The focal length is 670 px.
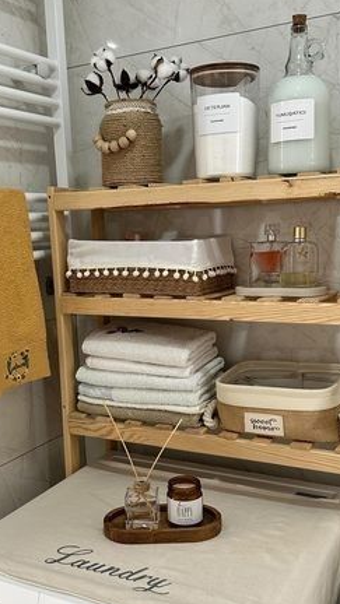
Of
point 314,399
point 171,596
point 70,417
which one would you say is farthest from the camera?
point 70,417

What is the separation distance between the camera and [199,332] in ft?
4.88

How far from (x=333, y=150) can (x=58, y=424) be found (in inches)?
37.0

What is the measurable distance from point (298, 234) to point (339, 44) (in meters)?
0.40

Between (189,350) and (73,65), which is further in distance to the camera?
(73,65)

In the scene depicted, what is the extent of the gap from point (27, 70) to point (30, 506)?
3.19 feet

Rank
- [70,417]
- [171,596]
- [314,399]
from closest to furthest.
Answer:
[171,596] → [314,399] → [70,417]

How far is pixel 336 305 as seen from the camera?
1188mm

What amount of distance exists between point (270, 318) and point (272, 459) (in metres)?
0.28

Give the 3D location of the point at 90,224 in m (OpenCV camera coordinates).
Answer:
(-0.20, -0.19, 1.68)

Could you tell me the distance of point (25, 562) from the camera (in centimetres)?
113

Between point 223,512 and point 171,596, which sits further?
point 223,512

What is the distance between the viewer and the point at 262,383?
58.2 inches

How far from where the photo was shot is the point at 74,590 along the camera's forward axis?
3.41 ft

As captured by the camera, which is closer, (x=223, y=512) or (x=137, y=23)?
(x=223, y=512)

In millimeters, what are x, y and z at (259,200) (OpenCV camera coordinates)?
(171, -194, 1290)

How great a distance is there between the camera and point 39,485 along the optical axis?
1.64 meters

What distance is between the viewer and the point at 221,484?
1428 millimetres

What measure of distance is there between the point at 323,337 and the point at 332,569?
0.50 m

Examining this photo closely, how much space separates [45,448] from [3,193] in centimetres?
66

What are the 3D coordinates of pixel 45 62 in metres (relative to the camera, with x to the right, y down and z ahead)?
(-0.28, -0.53, 1.49)

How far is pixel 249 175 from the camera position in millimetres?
1299

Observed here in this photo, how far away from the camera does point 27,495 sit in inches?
62.9
